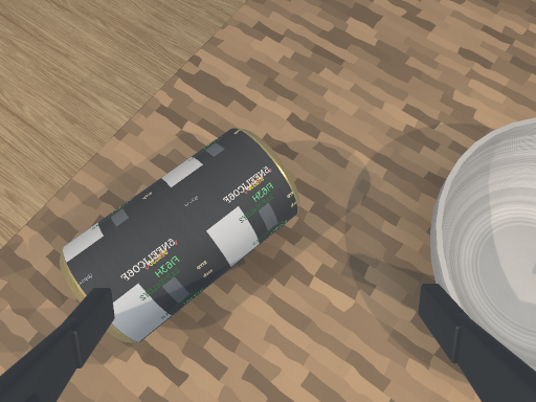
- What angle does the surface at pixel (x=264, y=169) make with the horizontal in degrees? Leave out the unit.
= 18
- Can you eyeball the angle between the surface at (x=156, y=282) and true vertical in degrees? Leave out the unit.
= 50
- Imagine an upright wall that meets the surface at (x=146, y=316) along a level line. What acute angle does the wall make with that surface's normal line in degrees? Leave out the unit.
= 62
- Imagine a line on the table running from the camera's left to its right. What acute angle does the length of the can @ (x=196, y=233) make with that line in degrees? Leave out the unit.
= 40
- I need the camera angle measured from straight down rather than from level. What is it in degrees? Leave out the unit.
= 21
